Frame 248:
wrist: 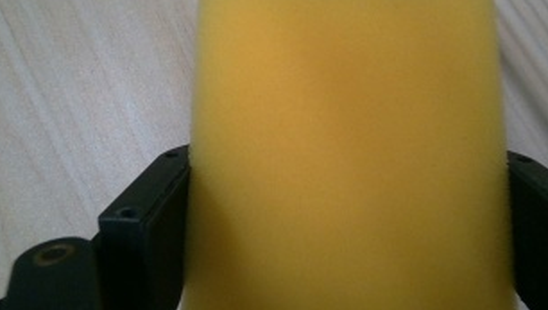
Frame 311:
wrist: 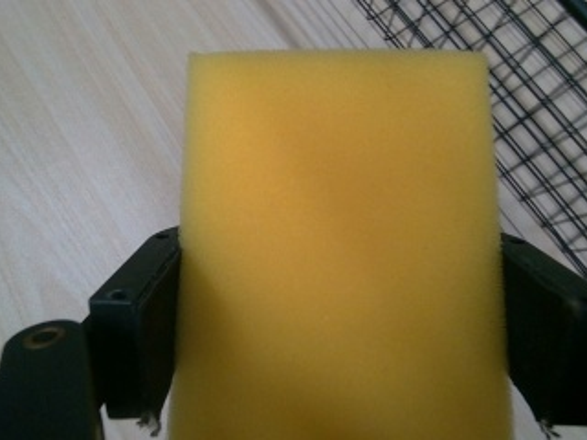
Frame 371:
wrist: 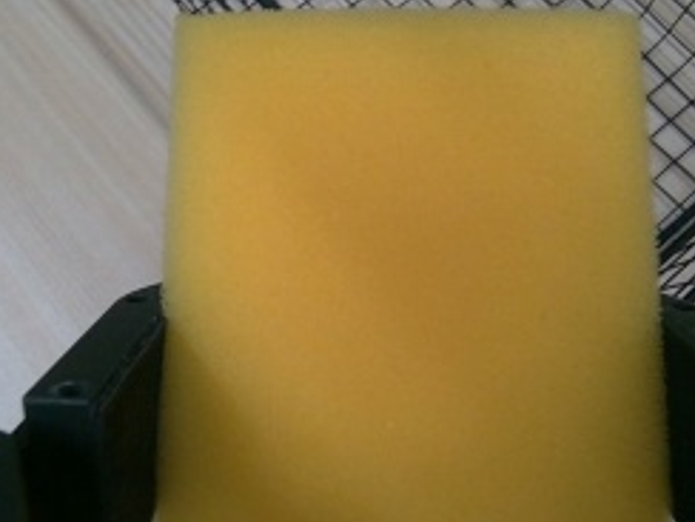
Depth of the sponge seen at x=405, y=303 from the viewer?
Around 7.8 cm.
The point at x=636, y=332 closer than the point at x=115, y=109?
Yes.
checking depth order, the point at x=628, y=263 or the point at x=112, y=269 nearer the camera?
The point at x=628, y=263 is closer.
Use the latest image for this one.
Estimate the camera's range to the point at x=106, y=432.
The camera is 6.4 cm from the point at x=106, y=432.
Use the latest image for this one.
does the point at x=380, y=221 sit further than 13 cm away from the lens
No.
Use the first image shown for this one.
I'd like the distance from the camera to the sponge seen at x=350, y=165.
It's 7.8 cm away.
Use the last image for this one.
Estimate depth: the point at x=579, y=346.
Roughly 7.8 cm.
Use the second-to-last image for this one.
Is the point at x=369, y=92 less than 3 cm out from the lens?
No.
